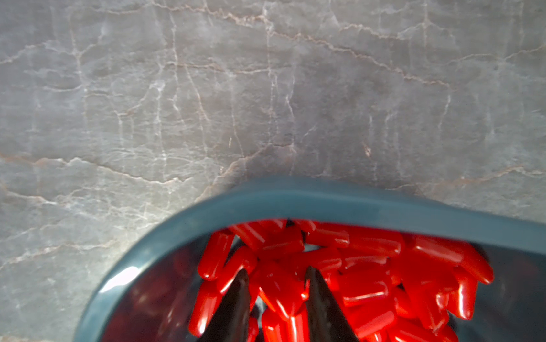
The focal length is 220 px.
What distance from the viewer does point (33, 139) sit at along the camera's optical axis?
10.7 centimetres

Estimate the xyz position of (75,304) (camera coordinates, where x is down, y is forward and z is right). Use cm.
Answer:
(6.8, 12.4, -10.8)

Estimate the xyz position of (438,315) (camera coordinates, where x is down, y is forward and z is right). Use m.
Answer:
(0.064, 0.107, 0.079)

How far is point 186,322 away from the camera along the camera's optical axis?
4.32 inches

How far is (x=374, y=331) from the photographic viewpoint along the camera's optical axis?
0.101 metres

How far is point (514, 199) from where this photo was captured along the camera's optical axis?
0.113 m

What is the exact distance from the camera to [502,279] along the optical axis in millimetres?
101

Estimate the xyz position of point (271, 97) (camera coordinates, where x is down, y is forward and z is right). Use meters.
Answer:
(-0.033, 0.103, -0.001)

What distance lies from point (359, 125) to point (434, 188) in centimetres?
5.0

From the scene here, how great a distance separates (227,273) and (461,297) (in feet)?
0.376

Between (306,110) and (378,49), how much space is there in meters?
0.042

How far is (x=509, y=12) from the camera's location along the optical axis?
3.77 inches

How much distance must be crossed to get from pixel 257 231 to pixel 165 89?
0.250ft

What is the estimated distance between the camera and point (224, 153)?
0.108m

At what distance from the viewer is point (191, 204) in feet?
0.371

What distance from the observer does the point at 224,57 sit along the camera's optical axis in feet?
0.326

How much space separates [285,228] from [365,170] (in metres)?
0.049

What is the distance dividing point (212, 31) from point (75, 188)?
9.9 cm
